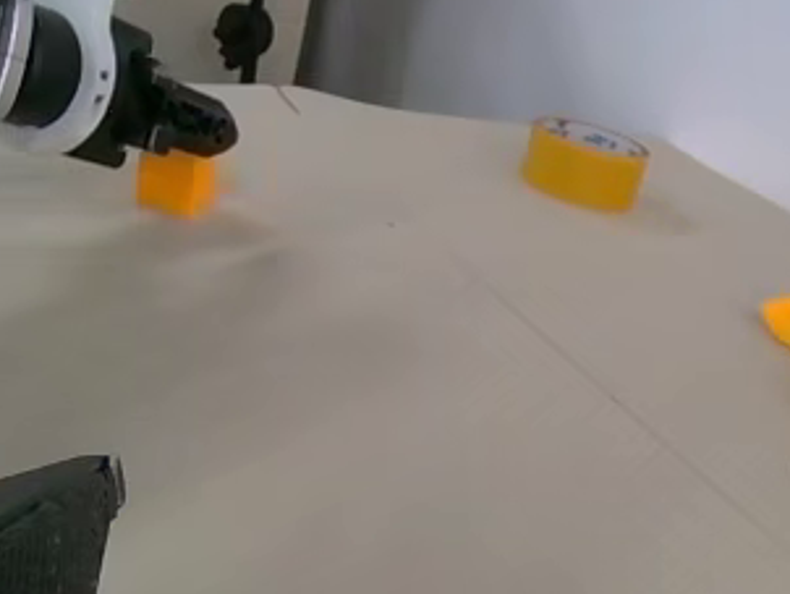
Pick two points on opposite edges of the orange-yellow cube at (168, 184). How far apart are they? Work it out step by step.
Physical size ≈ 3.8 cm
Edge pixels: (137, 184), (213, 184)
Size in the image = 213 − 137 = 76 px
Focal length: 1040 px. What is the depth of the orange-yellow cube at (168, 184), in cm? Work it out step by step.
Depth = focal length × physical size ÷ size in the image = 1040 × 3.8 ÷ 76 = 52.0 cm
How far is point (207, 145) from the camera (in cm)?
49.0
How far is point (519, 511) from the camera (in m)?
0.357
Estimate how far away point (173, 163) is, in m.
0.508
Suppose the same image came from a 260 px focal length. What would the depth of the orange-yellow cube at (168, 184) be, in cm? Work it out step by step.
Depth = focal length × physical size ÷ size in the image = 260 × 3.8 ÷ 76 = 13.0 cm
